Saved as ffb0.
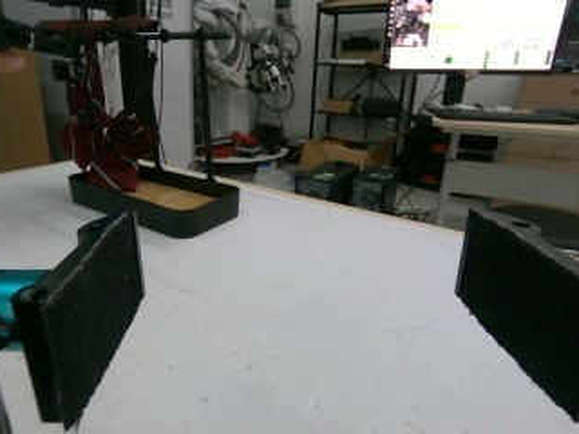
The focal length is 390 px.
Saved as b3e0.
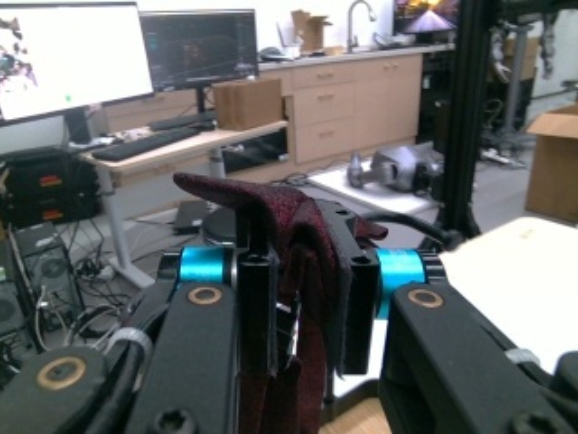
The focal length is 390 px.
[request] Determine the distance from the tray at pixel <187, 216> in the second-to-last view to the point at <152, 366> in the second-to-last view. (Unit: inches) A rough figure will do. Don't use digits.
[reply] seven inches
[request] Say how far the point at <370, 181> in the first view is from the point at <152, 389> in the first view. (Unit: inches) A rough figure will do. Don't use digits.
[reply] sixty-four inches
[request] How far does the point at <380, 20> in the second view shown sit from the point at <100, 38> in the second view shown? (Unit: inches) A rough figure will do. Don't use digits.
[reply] one hundred eleven inches
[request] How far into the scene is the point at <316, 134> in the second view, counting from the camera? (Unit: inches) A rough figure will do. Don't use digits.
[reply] one hundred seventeen inches
